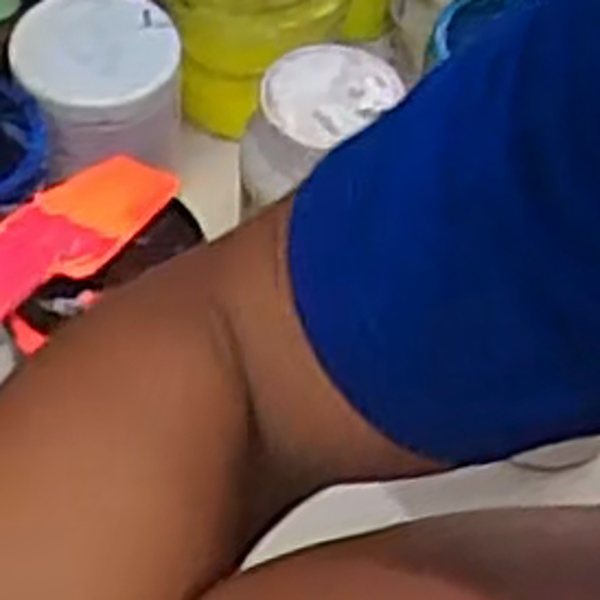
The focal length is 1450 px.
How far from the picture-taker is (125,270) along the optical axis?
0.75 metres

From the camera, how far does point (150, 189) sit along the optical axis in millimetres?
777

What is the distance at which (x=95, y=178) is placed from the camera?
77.1 centimetres

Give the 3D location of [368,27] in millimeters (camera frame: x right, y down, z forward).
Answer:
(50, -198, 1057)

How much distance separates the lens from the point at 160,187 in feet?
2.56

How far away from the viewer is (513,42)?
1.089 ft

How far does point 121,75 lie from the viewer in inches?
32.81

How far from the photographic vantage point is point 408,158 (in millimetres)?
353

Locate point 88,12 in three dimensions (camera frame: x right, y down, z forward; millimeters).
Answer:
(-126, -171, 862)

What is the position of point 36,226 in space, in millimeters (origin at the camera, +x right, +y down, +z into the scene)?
(-137, -38, 752)

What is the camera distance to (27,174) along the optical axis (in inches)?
31.72

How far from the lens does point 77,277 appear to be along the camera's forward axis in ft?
2.42
